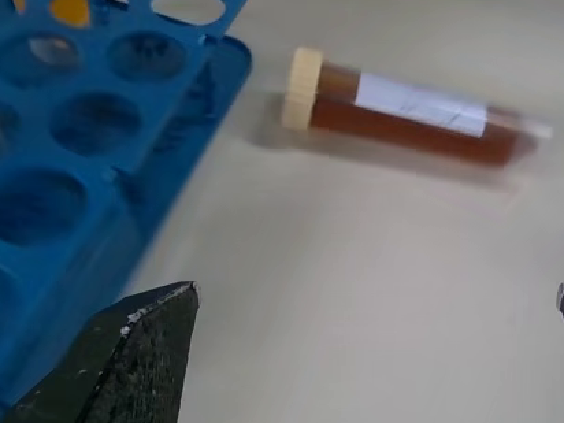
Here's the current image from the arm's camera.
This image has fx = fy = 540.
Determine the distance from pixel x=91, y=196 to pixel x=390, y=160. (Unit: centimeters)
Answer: 13.6 cm.
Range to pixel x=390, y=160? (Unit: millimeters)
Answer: 248 mm.
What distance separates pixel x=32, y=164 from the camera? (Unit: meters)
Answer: 0.170 m.
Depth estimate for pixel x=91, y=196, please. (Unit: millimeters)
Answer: 166 mm.
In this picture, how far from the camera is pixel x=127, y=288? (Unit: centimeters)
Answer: 20.1 cm.
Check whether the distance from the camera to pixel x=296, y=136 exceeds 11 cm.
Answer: Yes.
